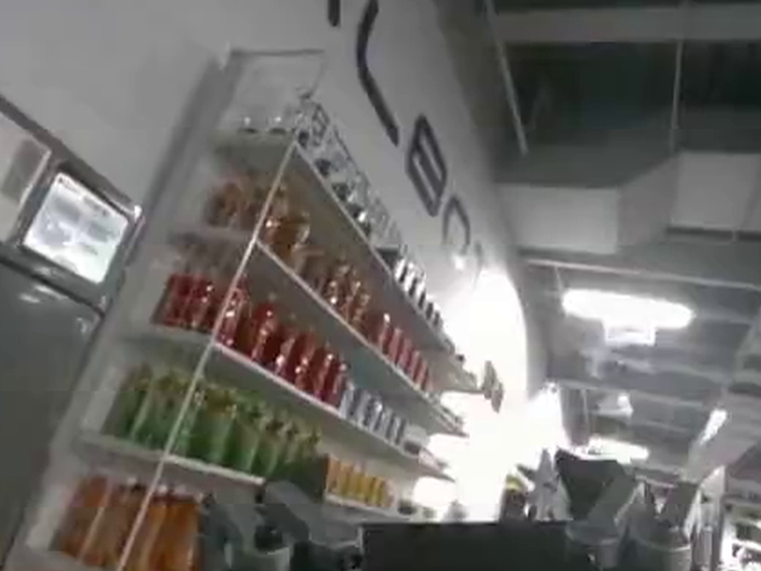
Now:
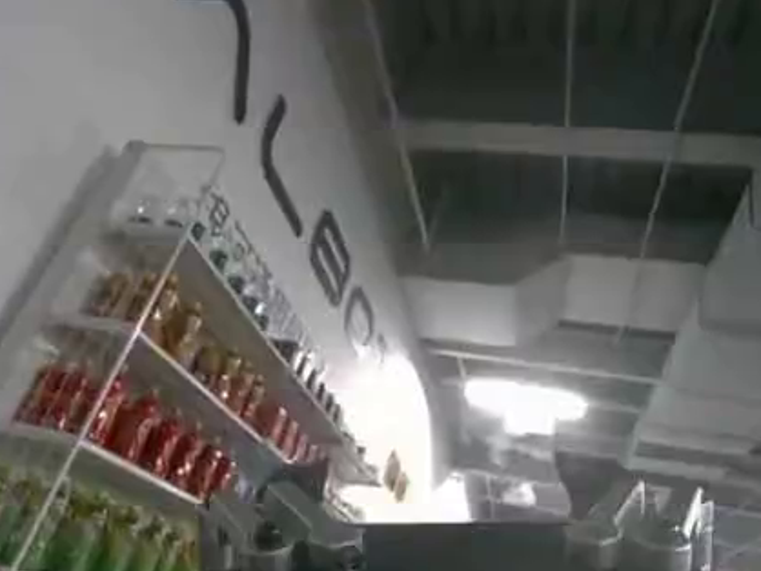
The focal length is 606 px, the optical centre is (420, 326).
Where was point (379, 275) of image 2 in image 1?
[475, 182]
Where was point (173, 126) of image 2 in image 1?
[273, 33]
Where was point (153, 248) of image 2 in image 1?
[262, 158]
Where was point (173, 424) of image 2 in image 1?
[289, 327]
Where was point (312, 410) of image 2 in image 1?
[414, 317]
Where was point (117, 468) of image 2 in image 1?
[243, 367]
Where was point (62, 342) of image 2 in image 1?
[188, 250]
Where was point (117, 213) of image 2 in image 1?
[226, 124]
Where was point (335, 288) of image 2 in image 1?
[432, 196]
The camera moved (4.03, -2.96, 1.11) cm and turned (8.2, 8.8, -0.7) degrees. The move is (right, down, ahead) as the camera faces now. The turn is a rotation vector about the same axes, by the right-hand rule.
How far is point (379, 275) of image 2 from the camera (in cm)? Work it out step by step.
Match in image 1: (475, 182)
Lens distortion: small
Without the rotation = (475, 182) rotated by (-8.2, -8.8, 0.7) degrees = (383, 272)
Disparity in x = 383 - 379 = 4 px, too small to triangulate
Depth by eye: about 475.8 cm
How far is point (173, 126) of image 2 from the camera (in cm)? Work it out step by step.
Match in image 1: (273, 33)
Lens distortion: small
Without the rotation = (273, 33) rotated by (-8.2, -8.8, 0.7) degrees = (185, 120)
Disparity in x = 185 - 173 = 12 px
Pixels from centre = 185 - 420 = -235 px
Depth = (focal length * move right - pixels from centre * move ahead) / disparity = (606 * 4.03 - (-235) * 1.11) / 12 = (2442.18 - (-260.85)) / 12 = 2703.03 / 12 = 225.3 cm
